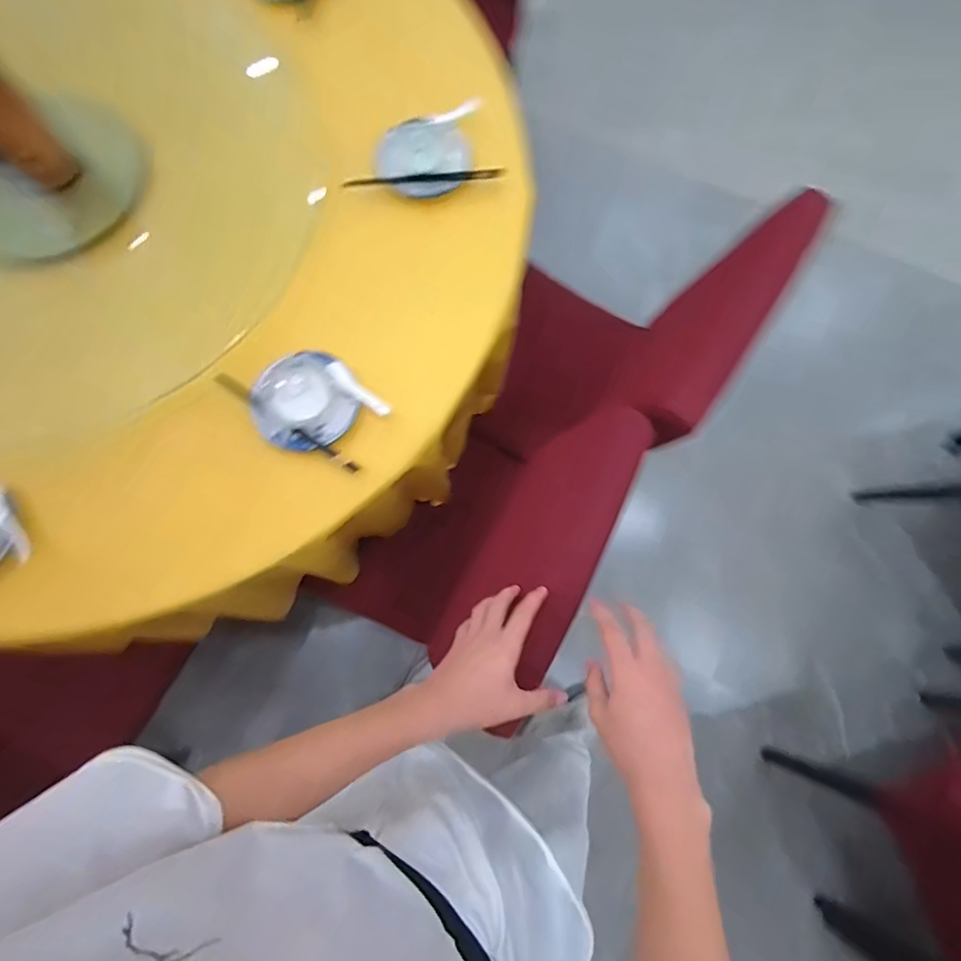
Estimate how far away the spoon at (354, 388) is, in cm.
76.1
